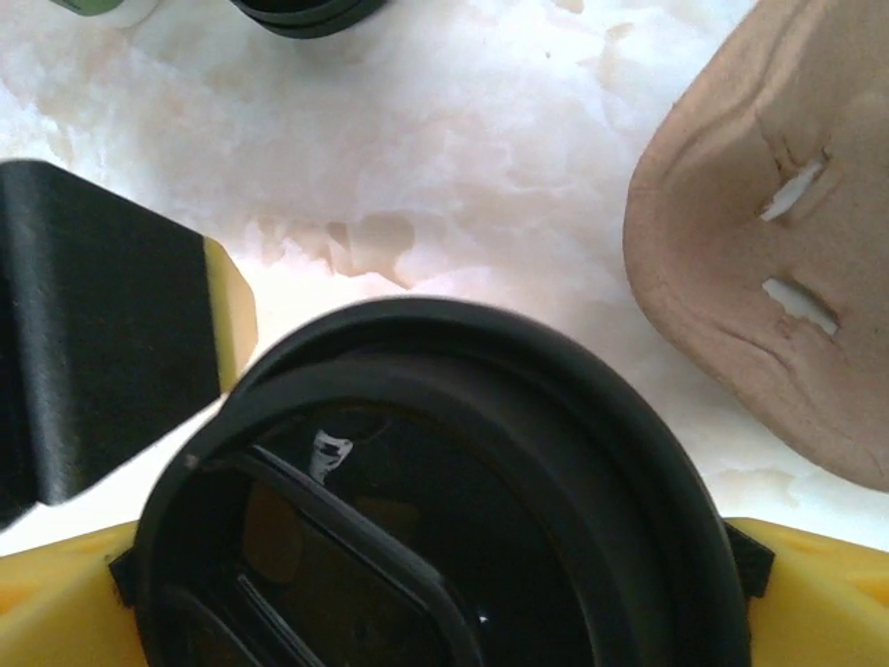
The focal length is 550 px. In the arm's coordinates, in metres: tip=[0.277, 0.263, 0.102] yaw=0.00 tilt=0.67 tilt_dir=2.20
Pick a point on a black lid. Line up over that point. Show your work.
Black lid: at (431, 485)
Where the gripper would land: (448, 545)
Offset right in the image ~ 0.008 m (as if seen from straight overhead; perspective puts the point's pixel left of the landing spot)
Offset up in the image ~ 0.015 m
Image right, in the arm's axes = (cos(yaw), sin(yaw)) = (cos(0.00), sin(0.00)) = (1.000, 0.000)
Image up, in the arm's axes = (-sin(yaw), cos(yaw)) = (0.000, 1.000)
Move = offset right * image right + offset up * image up = 0.008 * (1.000, 0.000) + 0.015 * (0.000, 1.000) = (0.008, 0.015) m
New position = tip + move = (0.277, 0.263) + (0.008, 0.015) = (0.285, 0.278) m
Length of the move = sqrt(0.008**2 + 0.015**2) = 0.017 m
Lined up to begin with (within 0.02 m)? 0.017 < 0.02, so yes
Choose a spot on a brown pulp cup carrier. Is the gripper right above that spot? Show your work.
Brown pulp cup carrier: at (757, 225)
Where the gripper would land: (448, 545)
Offset right in the image ~ 0.058 m
Offset up in the image ~ 0.073 m
Image right, in the arm's axes = (cos(yaw), sin(yaw)) = (cos(0.00), sin(0.00)) = (1.000, 0.000)
Image up, in the arm's axes = (-sin(yaw), cos(yaw)) = (0.000, 1.000)
Move = offset right * image right + offset up * image up = 0.058 * (1.000, 0.000) + 0.073 * (0.000, 1.000) = (0.058, 0.073) m
New position = tip + move = (0.277, 0.263) + (0.058, 0.073) = (0.335, 0.336) m
Length of the move = sqrt(0.058**2 + 0.073**2) = 0.093 m
Lined up (within 0.02 m)? 0.093 >= 0.02, so no
